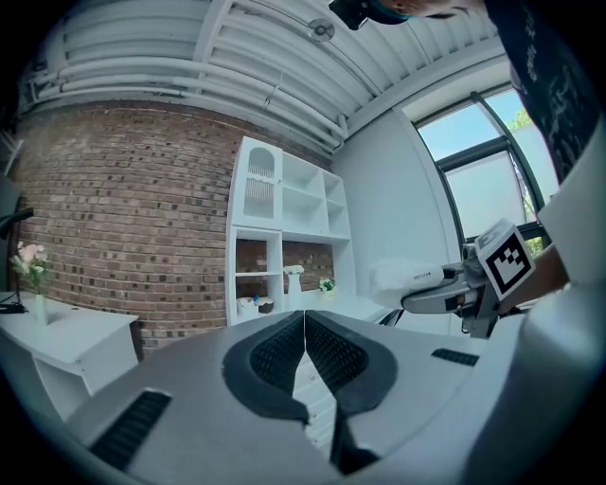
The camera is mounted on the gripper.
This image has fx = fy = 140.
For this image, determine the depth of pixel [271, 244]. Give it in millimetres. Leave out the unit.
937

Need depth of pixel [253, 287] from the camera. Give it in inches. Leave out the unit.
38.6

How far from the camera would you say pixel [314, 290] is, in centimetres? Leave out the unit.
119.7

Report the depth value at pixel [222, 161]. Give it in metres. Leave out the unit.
0.987

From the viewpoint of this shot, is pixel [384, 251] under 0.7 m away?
no

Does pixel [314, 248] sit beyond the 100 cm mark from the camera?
yes

